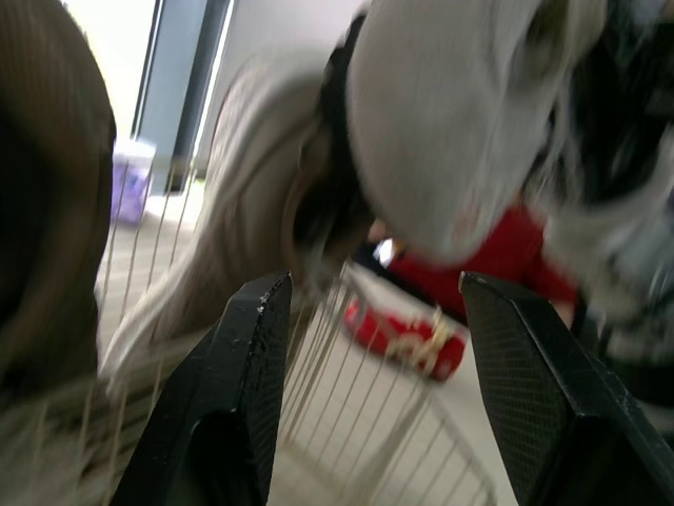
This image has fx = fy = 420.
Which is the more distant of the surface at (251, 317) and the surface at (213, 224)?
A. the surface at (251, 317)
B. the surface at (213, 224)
B. the surface at (213, 224)
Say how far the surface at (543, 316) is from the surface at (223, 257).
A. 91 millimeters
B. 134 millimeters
B. 134 millimeters
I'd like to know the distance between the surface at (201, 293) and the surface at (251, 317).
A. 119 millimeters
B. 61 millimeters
A. 119 millimeters
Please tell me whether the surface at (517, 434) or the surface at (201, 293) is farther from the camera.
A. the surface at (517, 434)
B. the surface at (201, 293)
B. the surface at (201, 293)
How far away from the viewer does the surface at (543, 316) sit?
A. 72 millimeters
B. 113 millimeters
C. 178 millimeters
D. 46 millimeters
A. 72 millimeters
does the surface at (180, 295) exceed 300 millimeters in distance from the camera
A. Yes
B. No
B. No
